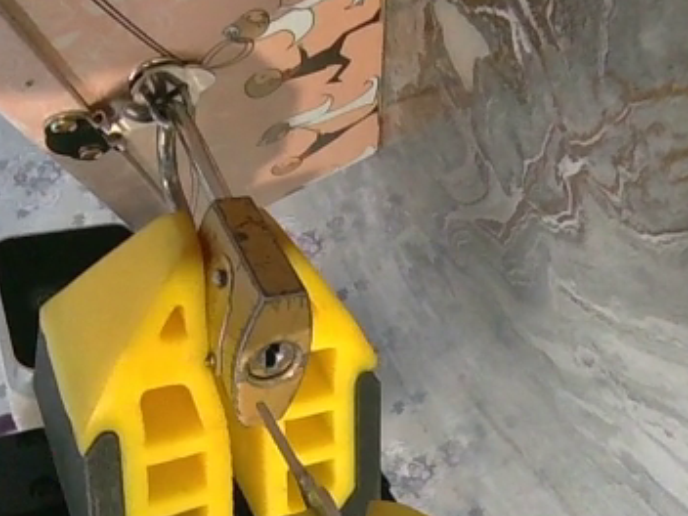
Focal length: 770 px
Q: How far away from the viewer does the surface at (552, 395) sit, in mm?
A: That's 204 mm.
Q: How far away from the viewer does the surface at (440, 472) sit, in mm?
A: 689 mm, roughly.
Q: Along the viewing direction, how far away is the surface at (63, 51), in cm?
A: Maybe 13.8 cm.
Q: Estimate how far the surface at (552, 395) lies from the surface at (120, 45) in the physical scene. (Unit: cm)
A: About 13.8 cm.
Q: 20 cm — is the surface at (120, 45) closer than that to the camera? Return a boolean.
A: True
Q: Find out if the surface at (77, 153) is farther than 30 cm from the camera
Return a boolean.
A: False
